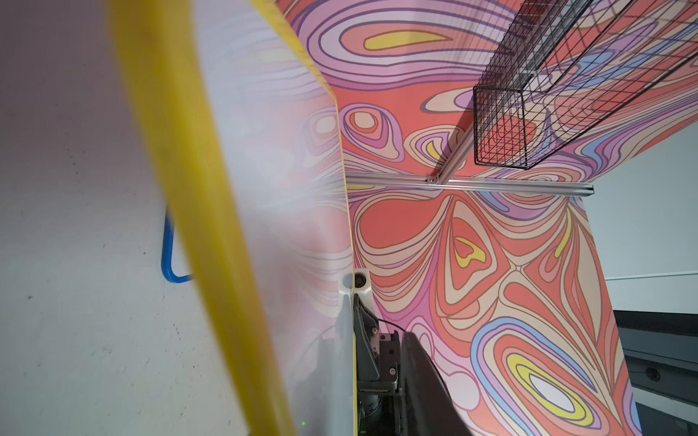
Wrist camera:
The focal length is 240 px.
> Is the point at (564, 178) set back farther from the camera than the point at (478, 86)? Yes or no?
Yes
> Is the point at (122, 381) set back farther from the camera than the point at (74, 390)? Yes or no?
Yes
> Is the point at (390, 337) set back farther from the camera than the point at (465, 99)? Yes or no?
No
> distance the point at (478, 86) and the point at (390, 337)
426 mm
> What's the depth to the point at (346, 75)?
486 mm
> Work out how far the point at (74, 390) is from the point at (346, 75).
520 mm
